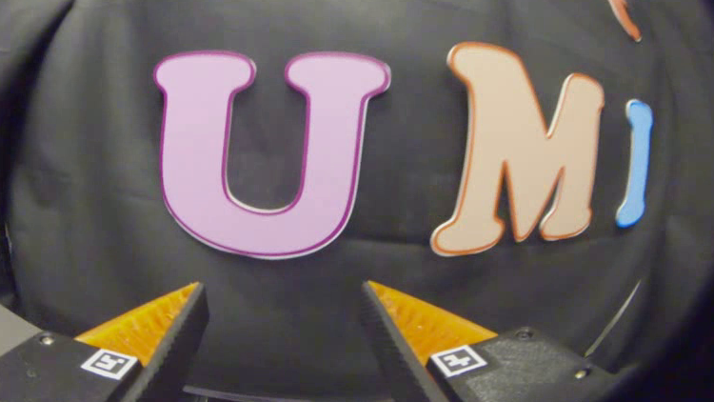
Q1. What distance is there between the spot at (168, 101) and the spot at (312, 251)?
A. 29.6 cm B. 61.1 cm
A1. A

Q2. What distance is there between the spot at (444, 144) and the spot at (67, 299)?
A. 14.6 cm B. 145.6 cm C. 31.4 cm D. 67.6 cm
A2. D

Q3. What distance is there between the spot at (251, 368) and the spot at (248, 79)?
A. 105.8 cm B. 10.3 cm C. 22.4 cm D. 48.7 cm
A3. D

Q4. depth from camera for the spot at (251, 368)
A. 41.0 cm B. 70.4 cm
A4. A

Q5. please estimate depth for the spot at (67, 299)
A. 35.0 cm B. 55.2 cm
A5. A

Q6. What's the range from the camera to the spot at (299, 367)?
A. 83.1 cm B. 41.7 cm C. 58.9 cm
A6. B

